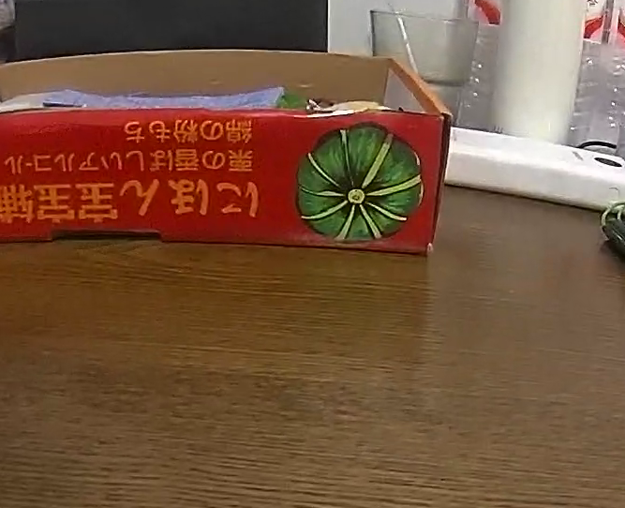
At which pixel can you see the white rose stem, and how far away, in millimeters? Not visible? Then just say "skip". skip
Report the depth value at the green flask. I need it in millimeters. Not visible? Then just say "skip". skip
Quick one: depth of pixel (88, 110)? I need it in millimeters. 311
